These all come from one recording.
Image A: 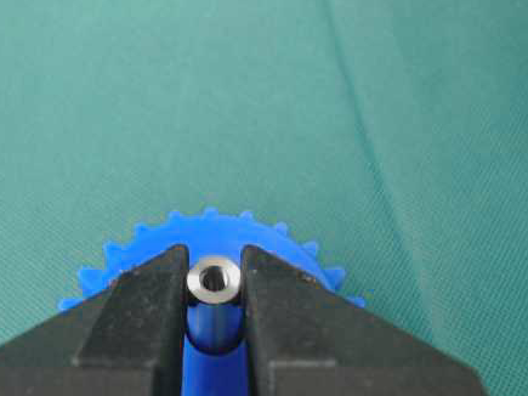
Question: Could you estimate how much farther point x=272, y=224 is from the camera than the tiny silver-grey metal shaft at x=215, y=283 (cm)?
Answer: about 9.5cm

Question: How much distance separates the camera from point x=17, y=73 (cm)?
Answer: about 26.2cm

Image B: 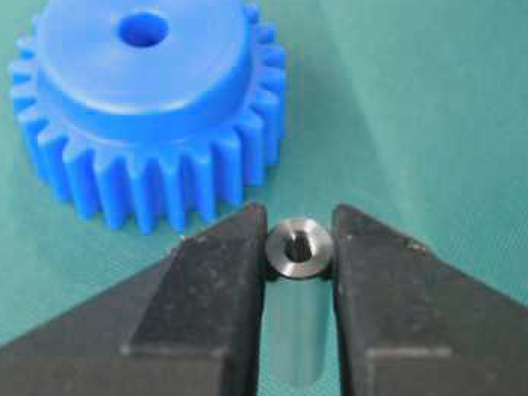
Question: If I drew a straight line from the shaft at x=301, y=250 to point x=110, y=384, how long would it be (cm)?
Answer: about 6.5cm

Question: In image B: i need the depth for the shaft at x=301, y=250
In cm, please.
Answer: about 14.7cm

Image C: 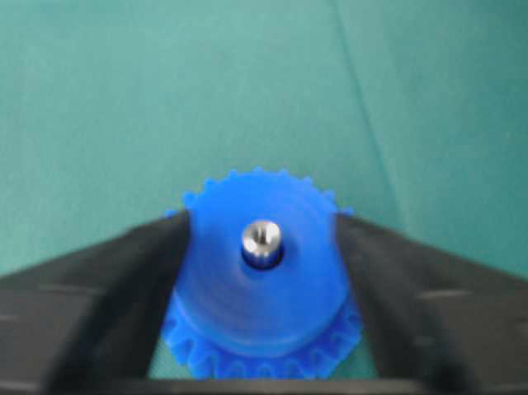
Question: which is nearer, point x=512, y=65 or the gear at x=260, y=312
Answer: the gear at x=260, y=312

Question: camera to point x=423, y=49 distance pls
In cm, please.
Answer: about 27.0cm

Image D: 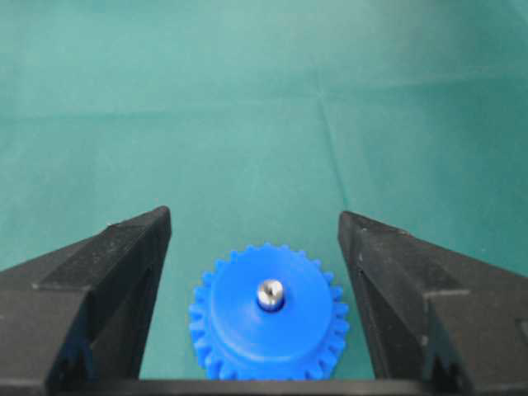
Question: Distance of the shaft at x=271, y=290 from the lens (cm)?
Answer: about 25.1cm

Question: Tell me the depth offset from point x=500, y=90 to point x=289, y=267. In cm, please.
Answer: about -13.5cm

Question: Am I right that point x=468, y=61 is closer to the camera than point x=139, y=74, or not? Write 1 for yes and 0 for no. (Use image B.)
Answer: 0

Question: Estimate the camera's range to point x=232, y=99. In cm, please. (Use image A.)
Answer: about 26.5cm

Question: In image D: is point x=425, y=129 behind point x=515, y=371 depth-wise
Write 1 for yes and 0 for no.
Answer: 1

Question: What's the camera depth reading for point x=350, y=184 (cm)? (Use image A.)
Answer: about 25.1cm

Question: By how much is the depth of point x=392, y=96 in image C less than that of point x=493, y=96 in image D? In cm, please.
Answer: 14.1cm

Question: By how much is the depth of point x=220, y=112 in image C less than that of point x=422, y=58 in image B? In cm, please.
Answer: 8.0cm

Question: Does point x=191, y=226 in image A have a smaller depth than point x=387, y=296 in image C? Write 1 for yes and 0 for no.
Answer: 0

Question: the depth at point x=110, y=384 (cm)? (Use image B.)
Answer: about 8.6cm

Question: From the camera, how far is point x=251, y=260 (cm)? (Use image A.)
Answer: about 13.9cm

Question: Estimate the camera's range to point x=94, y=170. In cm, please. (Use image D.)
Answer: about 34.4cm

